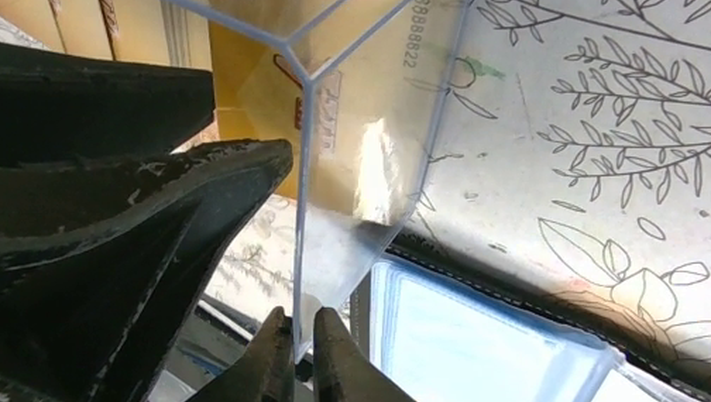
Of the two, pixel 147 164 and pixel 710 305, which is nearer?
pixel 147 164

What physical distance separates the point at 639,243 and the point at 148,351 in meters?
0.118

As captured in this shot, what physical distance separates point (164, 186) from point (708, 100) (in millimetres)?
103

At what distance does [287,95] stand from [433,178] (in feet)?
0.155

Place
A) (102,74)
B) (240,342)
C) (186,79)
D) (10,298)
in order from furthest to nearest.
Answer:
(240,342) > (186,79) > (102,74) > (10,298)

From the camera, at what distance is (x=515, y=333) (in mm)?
183

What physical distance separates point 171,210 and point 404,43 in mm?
65

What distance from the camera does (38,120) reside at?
120 mm

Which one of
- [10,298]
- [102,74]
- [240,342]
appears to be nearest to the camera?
[10,298]

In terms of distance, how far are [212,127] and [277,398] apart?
99mm

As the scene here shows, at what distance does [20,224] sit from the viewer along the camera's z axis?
0.250 feet

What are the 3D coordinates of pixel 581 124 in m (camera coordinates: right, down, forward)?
(0.049, -0.017, 0.139)

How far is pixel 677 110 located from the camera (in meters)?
0.126

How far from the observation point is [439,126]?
0.163 metres

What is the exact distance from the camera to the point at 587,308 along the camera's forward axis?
172 millimetres

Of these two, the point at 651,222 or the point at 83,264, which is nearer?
the point at 83,264

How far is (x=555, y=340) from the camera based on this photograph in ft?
0.575

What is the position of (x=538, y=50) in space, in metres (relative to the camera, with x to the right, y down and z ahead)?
(0.038, -0.032, 0.134)

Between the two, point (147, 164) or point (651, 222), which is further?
point (651, 222)

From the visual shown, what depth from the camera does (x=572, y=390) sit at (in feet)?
0.610

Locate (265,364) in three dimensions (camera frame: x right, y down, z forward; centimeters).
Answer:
(-1.5, 2.7, 9.9)

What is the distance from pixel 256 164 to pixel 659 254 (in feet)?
0.318

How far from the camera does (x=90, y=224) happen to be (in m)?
0.087
